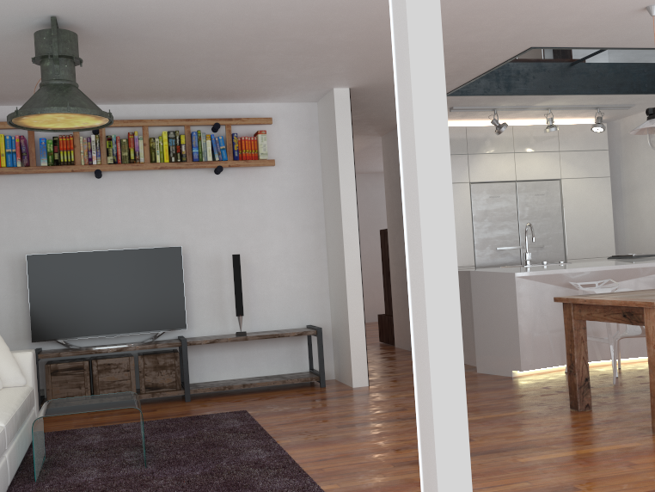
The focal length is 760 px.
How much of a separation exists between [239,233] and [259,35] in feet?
7.43

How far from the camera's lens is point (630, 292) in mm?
4997

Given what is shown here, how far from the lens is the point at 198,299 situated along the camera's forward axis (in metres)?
6.57

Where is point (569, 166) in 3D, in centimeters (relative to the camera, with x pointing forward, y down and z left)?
(870, -90, -273)

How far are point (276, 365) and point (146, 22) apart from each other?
3360 mm

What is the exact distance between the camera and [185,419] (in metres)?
5.33

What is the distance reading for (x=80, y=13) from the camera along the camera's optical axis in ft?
13.7

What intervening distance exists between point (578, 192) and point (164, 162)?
482 centimetres

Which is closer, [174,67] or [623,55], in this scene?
[174,67]

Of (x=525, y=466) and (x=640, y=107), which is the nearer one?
(x=525, y=466)

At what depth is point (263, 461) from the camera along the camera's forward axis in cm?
404

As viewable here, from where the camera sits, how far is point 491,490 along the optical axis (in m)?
3.39

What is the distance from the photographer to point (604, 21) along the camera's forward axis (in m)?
5.04

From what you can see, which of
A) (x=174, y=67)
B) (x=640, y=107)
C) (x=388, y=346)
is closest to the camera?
(x=174, y=67)

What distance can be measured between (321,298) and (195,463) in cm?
293

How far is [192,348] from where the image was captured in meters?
6.53

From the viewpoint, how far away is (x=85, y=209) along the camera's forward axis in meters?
6.34

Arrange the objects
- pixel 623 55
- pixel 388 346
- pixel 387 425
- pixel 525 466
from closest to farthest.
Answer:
pixel 525 466, pixel 387 425, pixel 623 55, pixel 388 346

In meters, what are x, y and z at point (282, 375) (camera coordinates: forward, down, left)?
(6.67, 1.14, 0.40)

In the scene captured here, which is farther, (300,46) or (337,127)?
(337,127)

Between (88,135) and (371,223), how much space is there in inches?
280

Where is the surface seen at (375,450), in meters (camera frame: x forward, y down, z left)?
(4.23, 1.14, -0.26)

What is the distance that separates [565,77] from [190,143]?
11.8 ft
